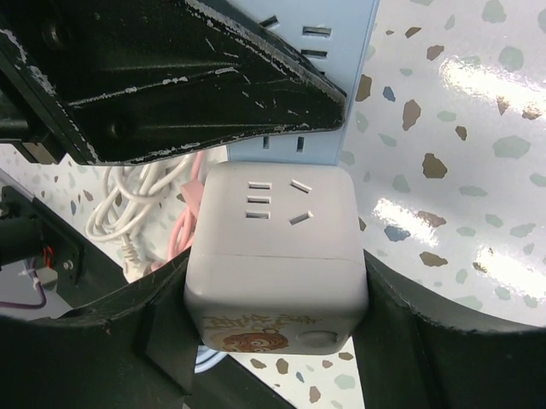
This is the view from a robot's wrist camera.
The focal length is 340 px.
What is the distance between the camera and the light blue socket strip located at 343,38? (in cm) The light blue socket strip located at 343,38 sits 9.0 centimetres from the camera.
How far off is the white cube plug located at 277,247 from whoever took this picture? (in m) Relative to the camera, the white cube plug located at 277,247 sits at a depth of 0.104 metres.
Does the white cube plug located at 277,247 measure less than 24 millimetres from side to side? No.
